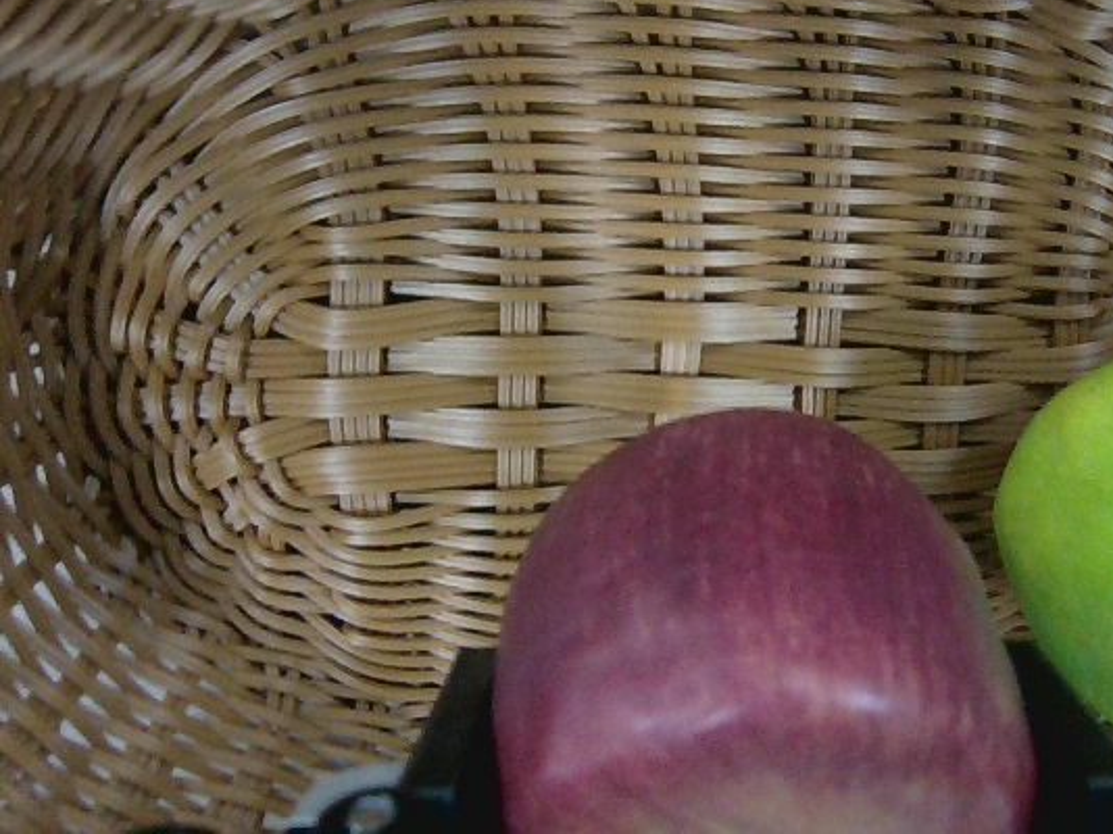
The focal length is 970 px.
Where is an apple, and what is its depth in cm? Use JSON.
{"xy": [753, 641], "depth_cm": 11.1}
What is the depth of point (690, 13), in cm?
19.5
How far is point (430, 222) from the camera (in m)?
0.196
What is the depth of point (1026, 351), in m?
0.226
